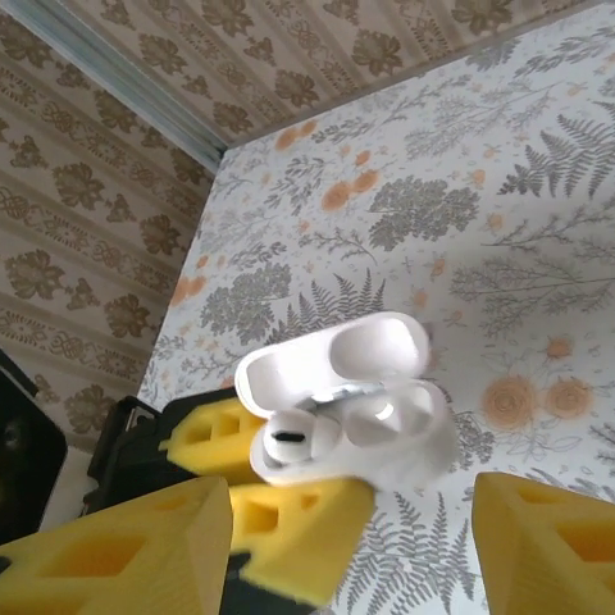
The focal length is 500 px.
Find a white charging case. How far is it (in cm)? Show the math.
Location: (388, 438)
Opposite edges: (319, 331), (363, 479)
Span in pixels = √((363 − 319)² + (479 − 331)²) = 154 px
True span ≈ 4.3 cm
Distance = focal length × true span / span in pixels = 500 × 4.3 / 154 = 14.0 cm
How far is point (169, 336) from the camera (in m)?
0.685
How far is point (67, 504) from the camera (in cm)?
16.1
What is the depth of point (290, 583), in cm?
13.2
